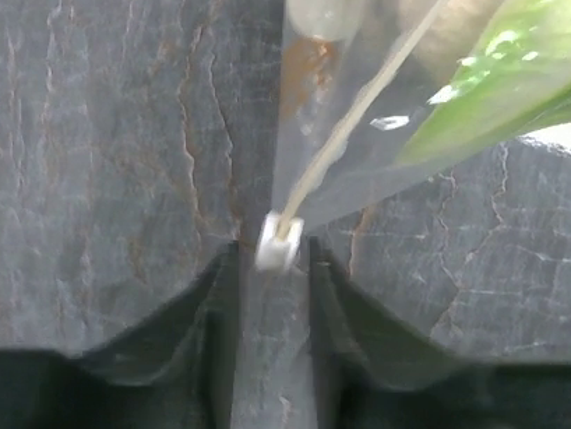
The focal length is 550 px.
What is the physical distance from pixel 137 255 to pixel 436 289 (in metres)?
0.156

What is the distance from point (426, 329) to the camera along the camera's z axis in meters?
0.281

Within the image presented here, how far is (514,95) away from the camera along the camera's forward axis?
6.34 inches

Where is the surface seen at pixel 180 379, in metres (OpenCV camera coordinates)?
(-0.013, 0.020, 0.067)

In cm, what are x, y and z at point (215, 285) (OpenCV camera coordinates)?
(-1.4, 1.5, 11.3)

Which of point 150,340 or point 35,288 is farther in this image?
point 35,288

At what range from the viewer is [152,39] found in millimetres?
292

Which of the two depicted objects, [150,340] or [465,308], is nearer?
[150,340]

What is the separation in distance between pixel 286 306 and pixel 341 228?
4.9cm

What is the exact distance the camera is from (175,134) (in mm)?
290

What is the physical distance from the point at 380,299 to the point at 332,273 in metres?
0.159

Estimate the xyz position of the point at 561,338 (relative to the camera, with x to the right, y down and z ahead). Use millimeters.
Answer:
(138, 62, 277)

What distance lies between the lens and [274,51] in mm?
288

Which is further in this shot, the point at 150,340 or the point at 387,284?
the point at 387,284

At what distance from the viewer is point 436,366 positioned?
3.02 inches

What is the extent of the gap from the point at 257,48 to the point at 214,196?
0.270ft

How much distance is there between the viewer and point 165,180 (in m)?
0.290

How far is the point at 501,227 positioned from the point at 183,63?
7.37 inches

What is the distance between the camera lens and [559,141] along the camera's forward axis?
0.914 feet

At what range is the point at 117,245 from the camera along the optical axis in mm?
291
